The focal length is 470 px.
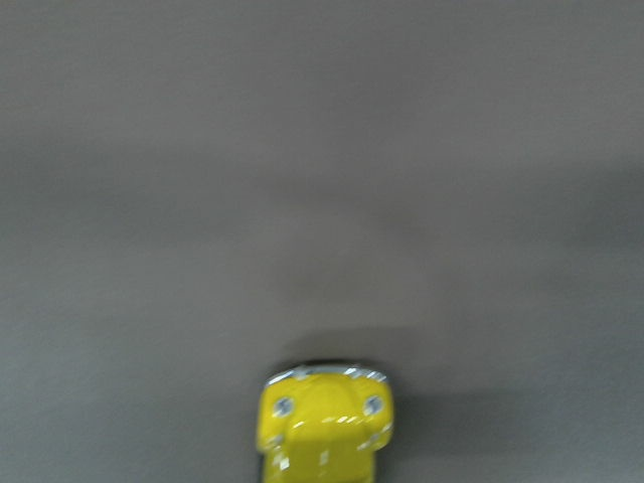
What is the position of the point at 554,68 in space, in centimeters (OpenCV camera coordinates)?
(6.6, -4.9, 13.2)

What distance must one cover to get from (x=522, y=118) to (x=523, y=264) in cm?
5.3

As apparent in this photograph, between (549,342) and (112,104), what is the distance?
17.6 cm

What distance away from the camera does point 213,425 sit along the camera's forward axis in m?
0.187

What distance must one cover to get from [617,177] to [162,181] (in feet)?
0.470

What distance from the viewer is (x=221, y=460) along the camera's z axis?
0.198 metres

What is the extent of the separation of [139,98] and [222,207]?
38 mm

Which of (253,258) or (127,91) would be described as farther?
(253,258)

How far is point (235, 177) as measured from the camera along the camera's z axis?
13.7 cm

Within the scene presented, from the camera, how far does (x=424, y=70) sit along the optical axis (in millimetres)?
128

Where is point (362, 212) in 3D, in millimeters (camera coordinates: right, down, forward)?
(13, -10, 147)

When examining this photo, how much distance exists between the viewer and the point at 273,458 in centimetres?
16.8

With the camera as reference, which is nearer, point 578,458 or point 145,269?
point 145,269

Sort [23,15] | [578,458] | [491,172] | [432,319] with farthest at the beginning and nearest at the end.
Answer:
[578,458], [432,319], [491,172], [23,15]

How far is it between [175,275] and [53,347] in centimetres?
5.2

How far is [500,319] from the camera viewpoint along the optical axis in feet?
0.580

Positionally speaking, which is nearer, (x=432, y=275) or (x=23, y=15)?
(x=23, y=15)

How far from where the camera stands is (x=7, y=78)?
11.7cm

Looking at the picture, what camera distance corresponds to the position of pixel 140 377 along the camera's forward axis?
6.69 inches

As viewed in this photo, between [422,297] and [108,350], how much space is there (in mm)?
112

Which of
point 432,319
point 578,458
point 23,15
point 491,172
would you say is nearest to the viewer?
point 23,15

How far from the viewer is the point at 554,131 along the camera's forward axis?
14.1 cm

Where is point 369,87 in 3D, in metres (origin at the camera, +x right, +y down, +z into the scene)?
(0.013, -0.043, 0.128)
